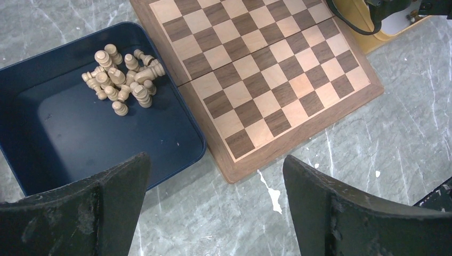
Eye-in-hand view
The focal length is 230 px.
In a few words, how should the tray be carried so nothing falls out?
Keep it level, holding both sides.
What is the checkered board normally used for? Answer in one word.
Chess
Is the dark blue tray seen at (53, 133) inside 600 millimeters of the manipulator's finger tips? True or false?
true
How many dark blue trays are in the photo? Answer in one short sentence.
There is one dark blue tray.
